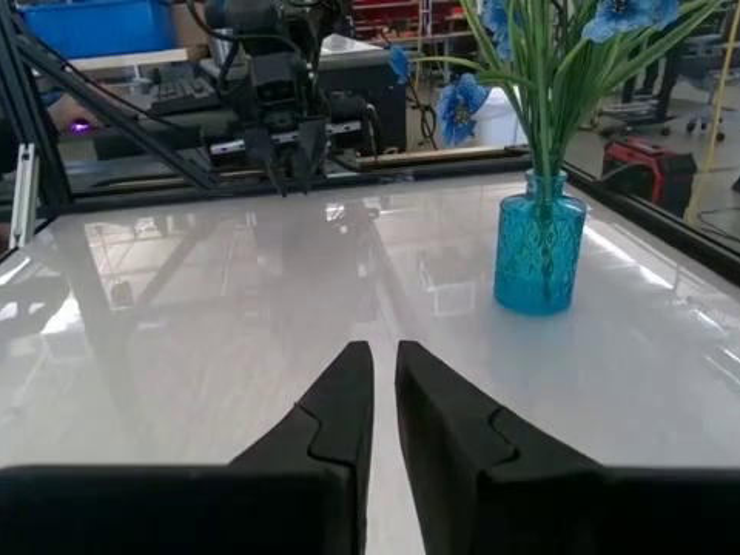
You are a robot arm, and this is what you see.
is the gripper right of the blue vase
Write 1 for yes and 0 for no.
0
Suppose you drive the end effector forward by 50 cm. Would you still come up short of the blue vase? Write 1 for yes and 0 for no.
0
